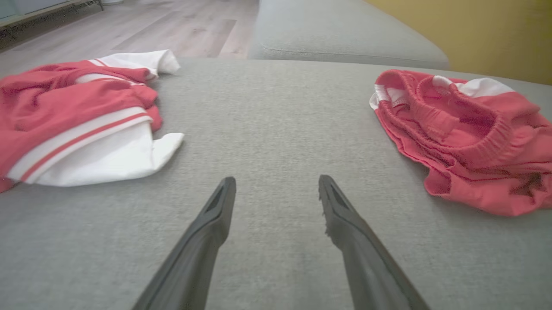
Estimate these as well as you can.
Q: How far off is the spot at pixel (158, 28) from whoever took this picture?
A: The depth at the spot at pixel (158, 28) is 1.70 metres.
Q: What's the camera's distance to the spot at pixel (124, 33)?
A: The spot at pixel (124, 33) has a depth from the camera of 1.58 metres.
Q: I need to know if the spot at pixel (131, 26) is closer than 4.2 metres to the camera.
A: yep
